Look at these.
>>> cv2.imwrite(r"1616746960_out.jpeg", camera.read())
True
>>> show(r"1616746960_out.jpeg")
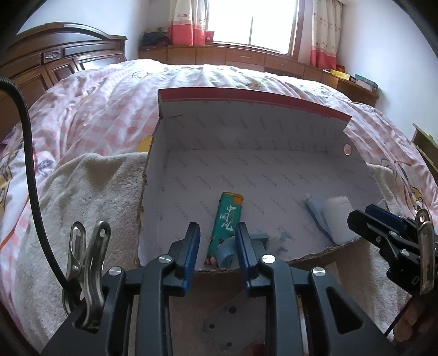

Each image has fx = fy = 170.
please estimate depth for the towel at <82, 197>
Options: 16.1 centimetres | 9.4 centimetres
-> 16.1 centimetres
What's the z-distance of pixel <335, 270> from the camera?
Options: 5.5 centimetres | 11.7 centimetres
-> 11.7 centimetres
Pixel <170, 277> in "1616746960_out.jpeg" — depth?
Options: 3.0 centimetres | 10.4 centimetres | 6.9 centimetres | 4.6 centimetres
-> 6.9 centimetres
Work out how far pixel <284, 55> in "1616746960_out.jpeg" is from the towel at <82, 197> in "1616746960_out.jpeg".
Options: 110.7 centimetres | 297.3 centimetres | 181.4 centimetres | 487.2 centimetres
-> 297.3 centimetres
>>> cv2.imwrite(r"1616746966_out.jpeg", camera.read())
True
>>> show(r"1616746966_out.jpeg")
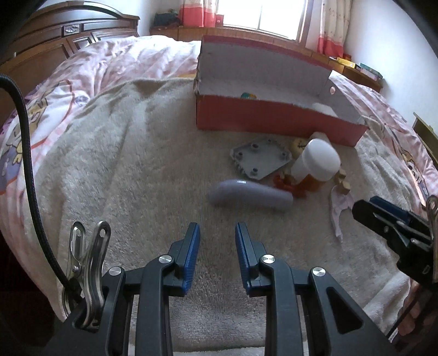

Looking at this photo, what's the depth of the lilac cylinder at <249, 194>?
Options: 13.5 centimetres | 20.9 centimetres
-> 13.5 centimetres
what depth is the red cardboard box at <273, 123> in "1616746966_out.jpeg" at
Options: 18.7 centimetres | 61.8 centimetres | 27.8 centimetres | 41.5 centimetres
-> 18.7 centimetres
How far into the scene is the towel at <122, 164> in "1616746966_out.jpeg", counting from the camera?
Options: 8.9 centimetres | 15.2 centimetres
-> 15.2 centimetres
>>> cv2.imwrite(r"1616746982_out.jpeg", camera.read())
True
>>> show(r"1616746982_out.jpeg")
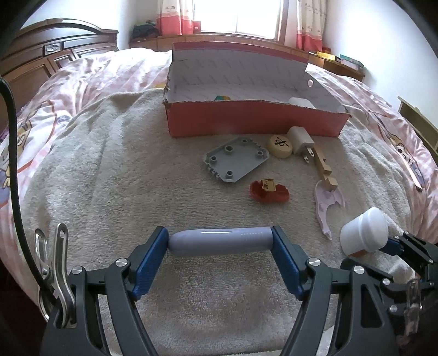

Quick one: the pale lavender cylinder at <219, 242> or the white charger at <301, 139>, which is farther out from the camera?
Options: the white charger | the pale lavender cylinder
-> the white charger
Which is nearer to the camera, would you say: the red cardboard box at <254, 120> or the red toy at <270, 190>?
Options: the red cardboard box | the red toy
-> the red toy
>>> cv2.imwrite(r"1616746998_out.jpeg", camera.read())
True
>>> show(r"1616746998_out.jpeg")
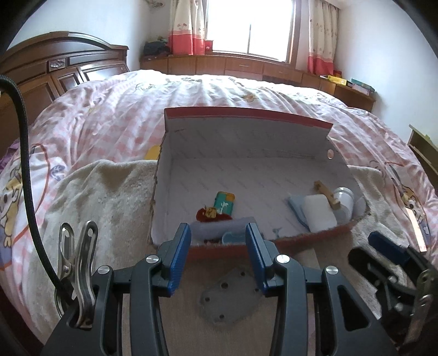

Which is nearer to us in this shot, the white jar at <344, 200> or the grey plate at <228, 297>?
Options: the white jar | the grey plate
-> the grey plate
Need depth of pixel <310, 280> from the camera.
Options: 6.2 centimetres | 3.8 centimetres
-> 6.2 centimetres
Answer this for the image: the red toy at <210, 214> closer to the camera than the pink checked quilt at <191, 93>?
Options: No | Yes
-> Yes
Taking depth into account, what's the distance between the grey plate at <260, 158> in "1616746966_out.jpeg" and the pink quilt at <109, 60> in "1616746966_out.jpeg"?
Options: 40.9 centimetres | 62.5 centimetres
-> 62.5 centimetres
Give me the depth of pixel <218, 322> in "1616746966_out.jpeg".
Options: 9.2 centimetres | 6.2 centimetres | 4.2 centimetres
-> 9.2 centimetres
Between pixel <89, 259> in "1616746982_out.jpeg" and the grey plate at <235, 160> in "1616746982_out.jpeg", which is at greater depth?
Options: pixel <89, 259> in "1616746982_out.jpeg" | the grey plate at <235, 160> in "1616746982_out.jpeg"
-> the grey plate at <235, 160> in "1616746982_out.jpeg"
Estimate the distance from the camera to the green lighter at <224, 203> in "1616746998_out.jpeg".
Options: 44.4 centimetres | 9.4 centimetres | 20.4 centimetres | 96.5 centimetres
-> 20.4 centimetres
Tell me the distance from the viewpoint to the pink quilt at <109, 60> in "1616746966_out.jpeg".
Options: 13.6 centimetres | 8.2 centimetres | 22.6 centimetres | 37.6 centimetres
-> 37.6 centimetres
